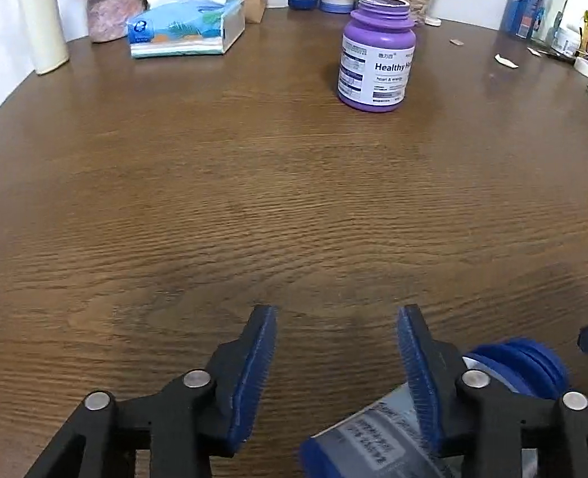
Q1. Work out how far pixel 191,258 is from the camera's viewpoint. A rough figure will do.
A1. 19 centimeters

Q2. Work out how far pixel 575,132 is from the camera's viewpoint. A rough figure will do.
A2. 30 centimeters

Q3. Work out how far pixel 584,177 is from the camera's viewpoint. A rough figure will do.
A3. 25 centimeters

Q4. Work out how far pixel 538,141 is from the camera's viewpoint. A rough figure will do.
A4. 28 centimeters

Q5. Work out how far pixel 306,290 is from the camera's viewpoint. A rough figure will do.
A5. 18 centimeters

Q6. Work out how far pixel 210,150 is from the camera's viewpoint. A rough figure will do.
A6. 25 centimeters

